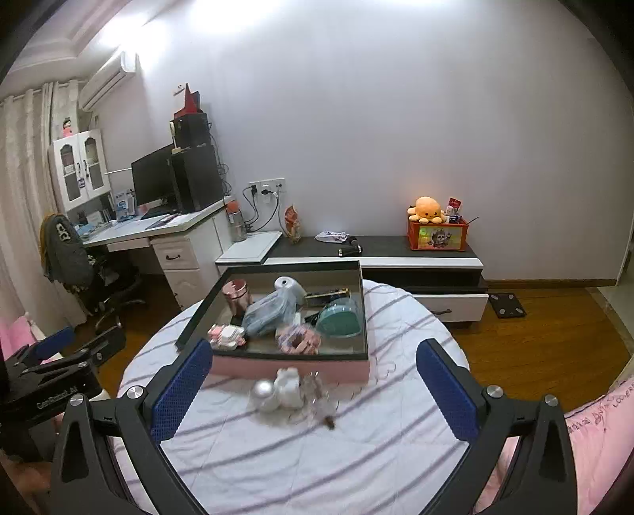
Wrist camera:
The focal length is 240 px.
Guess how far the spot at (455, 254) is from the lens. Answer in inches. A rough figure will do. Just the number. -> 46
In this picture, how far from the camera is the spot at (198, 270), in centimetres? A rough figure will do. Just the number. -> 122
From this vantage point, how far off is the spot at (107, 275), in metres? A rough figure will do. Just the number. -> 1.39
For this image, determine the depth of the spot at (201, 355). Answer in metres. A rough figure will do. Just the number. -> 0.10
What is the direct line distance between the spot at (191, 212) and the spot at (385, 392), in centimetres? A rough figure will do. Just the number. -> 137
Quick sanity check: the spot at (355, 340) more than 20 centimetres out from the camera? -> yes
